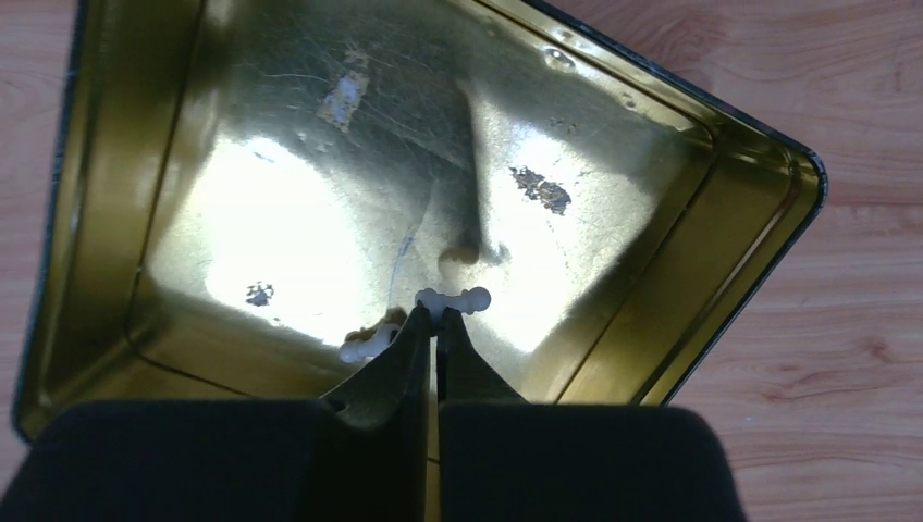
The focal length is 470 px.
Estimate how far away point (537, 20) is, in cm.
14.0
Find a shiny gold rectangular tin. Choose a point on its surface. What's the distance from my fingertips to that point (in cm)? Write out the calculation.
Where the fingertips would meet: pixel (438, 319), depth ≈ 14.9 cm
Shiny gold rectangular tin: pixel (337, 154), depth ≈ 15.7 cm
Forward = object depth - fingertip depth = 15.7 - 14.9 = 0.8 cm
Right of the fingertips ≈ -3.4 cm
Down from the fingertips ≈ -5.4 cm
Distance = √(forward² + right² + down²) = √(0.8² + (-3.4)² + (-5.4)²) = 6.4 cm
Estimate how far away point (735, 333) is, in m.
0.190
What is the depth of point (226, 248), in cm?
16.9
